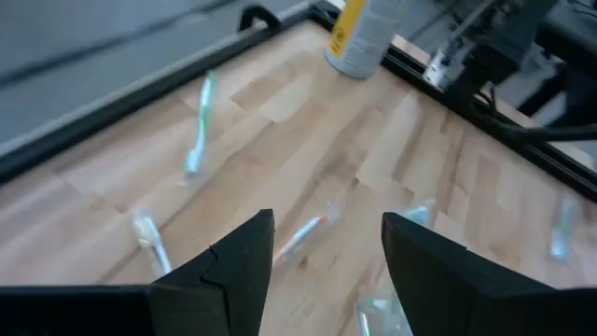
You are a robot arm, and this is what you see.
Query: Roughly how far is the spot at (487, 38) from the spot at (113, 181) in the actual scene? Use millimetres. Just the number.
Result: 614
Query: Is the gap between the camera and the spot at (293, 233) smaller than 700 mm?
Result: yes
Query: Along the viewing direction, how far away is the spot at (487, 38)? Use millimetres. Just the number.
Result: 523
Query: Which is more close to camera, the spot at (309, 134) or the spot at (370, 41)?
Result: spot at (309, 134)
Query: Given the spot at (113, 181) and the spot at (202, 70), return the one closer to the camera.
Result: spot at (113, 181)
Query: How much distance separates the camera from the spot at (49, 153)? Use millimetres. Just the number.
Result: 310
